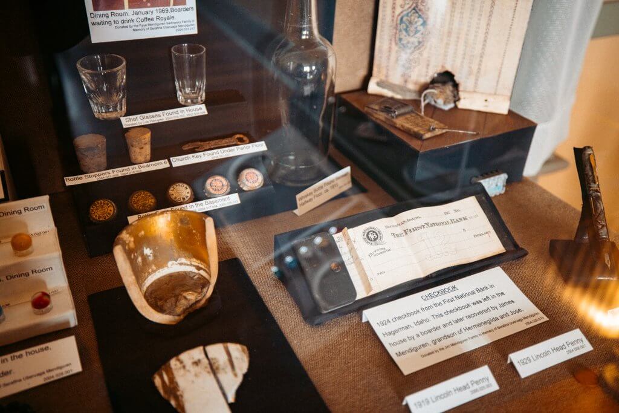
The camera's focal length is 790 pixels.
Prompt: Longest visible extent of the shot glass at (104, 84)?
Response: approx. 6.9 cm

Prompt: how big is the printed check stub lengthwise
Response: approx. 15.7 cm

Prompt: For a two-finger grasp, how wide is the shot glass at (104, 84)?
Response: approx. 4.6 cm

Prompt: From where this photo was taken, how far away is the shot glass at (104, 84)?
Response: approx. 81.2 cm

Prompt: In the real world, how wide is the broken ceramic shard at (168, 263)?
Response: approx. 10.1 cm

